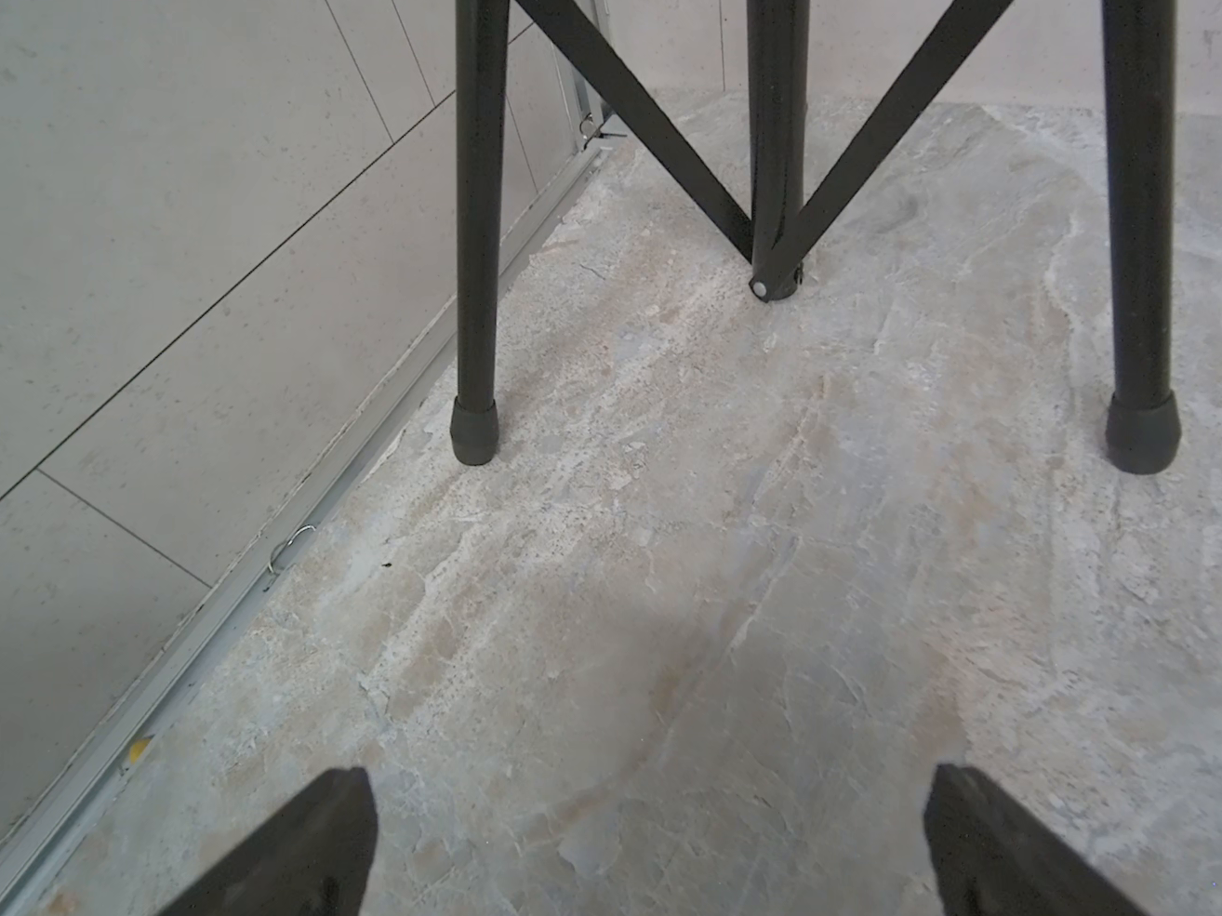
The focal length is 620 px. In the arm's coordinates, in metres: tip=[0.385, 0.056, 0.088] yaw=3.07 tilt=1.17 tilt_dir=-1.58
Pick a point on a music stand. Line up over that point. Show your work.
Music stand: at (476, 234)
Going straight down, the gripper lands at: (700, 867)
Offset right in the picture ≈ -0.052 m
Offset up in the picture ≈ 0.142 m
Picture right, in the arm's axes = (cos(yaw), sin(yaw)) = (cos(3.07), sin(3.07)) = (-0.997, 0.072)
Picture up, in the arm's axes = (-sin(yaw), cos(yaw)) = (-0.072, -0.997)
Move = offset right * picture right + offset up * picture up = -0.052 * (-0.997, 0.072) + 0.142 * (-0.072, -0.997) = (0.042, -0.145) m
Target = tip + move = (0.385, 0.056) + (0.042, -0.145) = (0.427, -0.089) m
Distance to move = sqrt(0.042^2 + (-0.145)^2) = 0.151 m
Lined up before the move (within 0.02 m)? 0.151 >= 0.02, so no
